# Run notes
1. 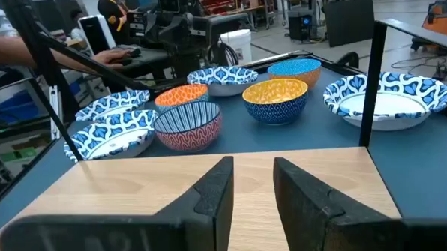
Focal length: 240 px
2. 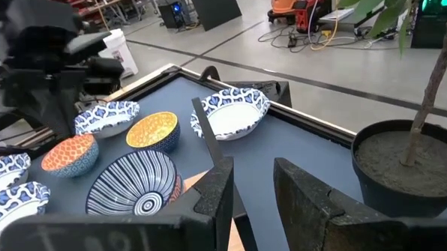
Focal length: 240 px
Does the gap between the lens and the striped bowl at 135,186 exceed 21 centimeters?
Yes.

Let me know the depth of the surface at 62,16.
26.5 centimeters, roughly.

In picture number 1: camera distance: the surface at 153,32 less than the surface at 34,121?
Yes.

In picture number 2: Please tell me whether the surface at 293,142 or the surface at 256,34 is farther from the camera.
That's the surface at 256,34.

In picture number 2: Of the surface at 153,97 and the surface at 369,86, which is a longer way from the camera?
The surface at 369,86 is deeper.

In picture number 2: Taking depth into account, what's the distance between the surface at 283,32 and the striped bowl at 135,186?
Just about 364.5 centimeters.

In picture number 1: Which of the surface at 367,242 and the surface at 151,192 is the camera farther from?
the surface at 151,192

